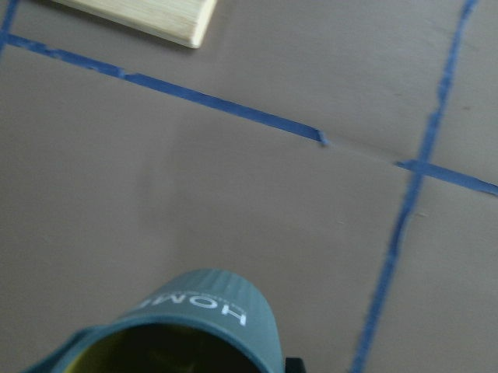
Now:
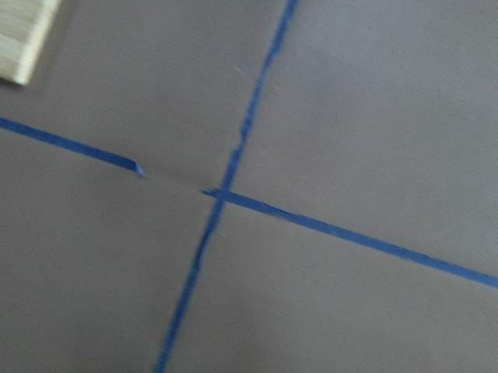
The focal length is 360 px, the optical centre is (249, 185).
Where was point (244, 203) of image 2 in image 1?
[448, 176]
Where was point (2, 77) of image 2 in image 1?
[177, 41]
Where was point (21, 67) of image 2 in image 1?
[198, 28]
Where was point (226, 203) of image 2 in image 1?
[425, 177]
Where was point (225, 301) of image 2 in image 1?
[429, 296]
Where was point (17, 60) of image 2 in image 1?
[195, 19]
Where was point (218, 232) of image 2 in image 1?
[417, 211]
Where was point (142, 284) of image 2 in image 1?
[328, 274]
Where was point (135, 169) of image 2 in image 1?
[317, 138]
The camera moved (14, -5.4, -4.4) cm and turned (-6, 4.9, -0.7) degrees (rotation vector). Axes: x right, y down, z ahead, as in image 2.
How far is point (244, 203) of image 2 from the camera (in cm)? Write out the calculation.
Same point in image 1: (448, 176)
Lens distortion: small
Corrected for the turn = (448, 176) rotated by (6, -4.9, 0.7) degrees = (411, 141)
Disparity in x = 411 - 244 = 167 px
Pixels from centre = 411 - 249 = 162 px
Depth = (focal length × move right - pixels from centre × move ahead) / disparity = (360 × 14 - 162 × (-4.4)) / 167 = (5040 - (-712.8)) / 167 = 5752.8 / 167 = 34.4 cm
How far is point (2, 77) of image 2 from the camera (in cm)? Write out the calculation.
Same point in image 1: (177, 41)
Lens distortion: small
Corrected for the turn = (177, 41) rotated by (6, -4.9, 0.7) degrees = (142, -10)
Disparity in x = 142 - 2 = 140 px
Pixels from centre = 142 - 249 = -107 px
Depth = (focal length × move right - pixels from centre × move ahead) / disparity = (360 × 14 - (-107) × (-4.4)) / 140 = (5040 - 470.8) / 140 = 4569.2 / 140 = 32.6 cm
